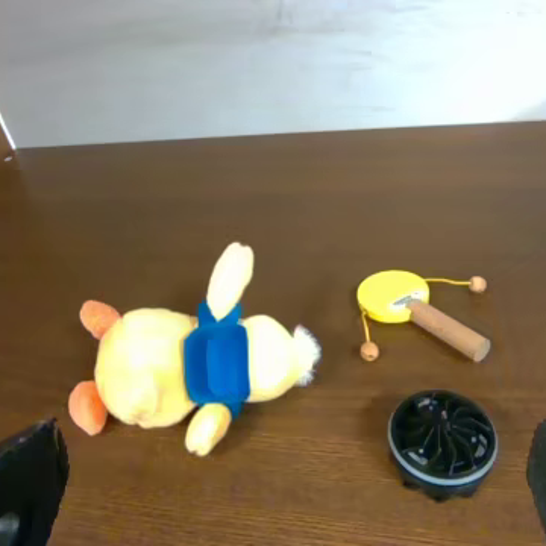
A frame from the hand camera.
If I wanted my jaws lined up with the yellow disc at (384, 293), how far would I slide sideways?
Right: 58 millimetres
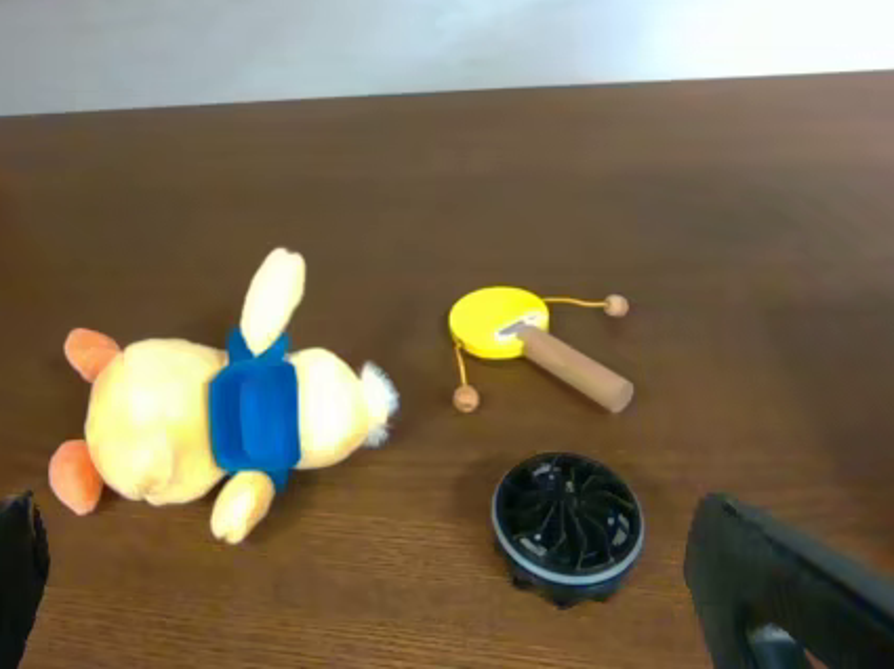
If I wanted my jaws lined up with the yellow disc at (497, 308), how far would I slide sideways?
Right: 64 millimetres
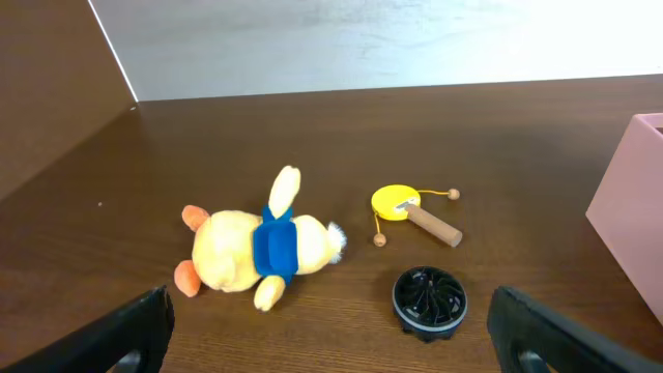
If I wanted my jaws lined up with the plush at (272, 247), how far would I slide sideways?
Left: 46 millimetres
